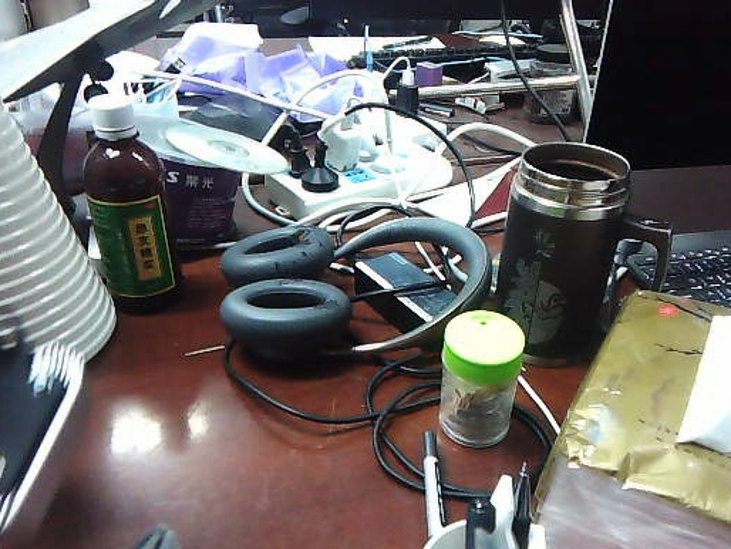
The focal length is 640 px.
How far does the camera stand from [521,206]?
0.459 metres

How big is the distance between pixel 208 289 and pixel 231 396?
0.152 m

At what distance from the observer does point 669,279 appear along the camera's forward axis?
58.5cm

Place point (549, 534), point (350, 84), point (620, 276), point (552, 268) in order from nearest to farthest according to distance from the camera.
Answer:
point (549, 534) < point (552, 268) < point (620, 276) < point (350, 84)

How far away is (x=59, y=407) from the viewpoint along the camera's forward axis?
0.838 feet

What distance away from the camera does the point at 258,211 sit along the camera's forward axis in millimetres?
720

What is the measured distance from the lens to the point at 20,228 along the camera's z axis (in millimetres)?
449

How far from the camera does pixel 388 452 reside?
0.427m

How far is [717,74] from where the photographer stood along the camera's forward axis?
48.1 centimetres

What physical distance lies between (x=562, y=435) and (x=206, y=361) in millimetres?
290

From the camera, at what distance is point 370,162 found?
0.754 metres

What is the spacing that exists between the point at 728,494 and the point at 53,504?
0.366 metres

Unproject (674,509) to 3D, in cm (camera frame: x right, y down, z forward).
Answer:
(14.1, 10.7, 29.0)

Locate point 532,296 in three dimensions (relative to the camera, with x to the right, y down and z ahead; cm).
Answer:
(12.4, 1.6, 47.8)

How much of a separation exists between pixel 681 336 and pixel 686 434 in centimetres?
9.1

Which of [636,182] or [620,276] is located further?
[620,276]

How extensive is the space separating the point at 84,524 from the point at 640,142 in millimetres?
466

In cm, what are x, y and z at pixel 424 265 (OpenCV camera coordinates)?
(5.6, -0.9, 61.5)

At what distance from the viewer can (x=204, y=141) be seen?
2.108 ft

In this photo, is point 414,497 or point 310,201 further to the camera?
point 310,201

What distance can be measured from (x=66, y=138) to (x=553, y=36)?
834 mm

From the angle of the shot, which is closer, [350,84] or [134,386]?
[134,386]

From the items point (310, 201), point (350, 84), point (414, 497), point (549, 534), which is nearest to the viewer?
point (549, 534)
